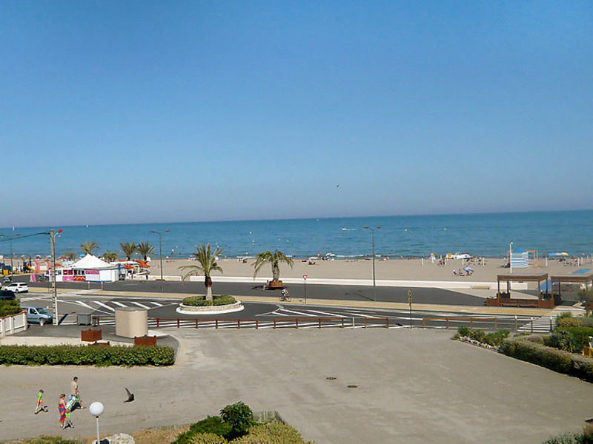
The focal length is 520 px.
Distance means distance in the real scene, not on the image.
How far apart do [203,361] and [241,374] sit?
3508 mm

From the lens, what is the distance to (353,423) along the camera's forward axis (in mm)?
17578

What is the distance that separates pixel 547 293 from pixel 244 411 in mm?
41159

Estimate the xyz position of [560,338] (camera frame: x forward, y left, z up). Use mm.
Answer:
(26172, -13287, -5887)

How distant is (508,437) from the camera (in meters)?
16.1

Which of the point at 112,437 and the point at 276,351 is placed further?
the point at 276,351

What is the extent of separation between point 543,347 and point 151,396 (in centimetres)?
1892

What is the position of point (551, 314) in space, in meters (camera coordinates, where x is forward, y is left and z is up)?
(42.38, -20.85, -7.53)

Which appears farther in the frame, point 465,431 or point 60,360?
point 60,360

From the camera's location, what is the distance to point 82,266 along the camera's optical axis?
7100cm

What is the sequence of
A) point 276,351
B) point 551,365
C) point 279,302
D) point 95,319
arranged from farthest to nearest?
point 279,302 > point 95,319 > point 276,351 > point 551,365

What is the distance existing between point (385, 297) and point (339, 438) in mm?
36397

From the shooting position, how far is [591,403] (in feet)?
63.3

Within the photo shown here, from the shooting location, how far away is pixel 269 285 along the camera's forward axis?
60.0 m

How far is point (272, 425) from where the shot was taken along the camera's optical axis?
15.0 meters

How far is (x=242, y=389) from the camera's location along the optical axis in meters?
22.3

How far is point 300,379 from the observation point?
23.7 metres

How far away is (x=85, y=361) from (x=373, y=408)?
50.7 feet

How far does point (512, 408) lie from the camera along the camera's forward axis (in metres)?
19.0

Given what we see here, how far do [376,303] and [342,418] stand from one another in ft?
102

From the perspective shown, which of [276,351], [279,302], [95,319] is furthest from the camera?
[279,302]

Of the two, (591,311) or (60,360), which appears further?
(591,311)

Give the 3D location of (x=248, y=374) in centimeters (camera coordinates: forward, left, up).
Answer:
(2486, 229, -730)
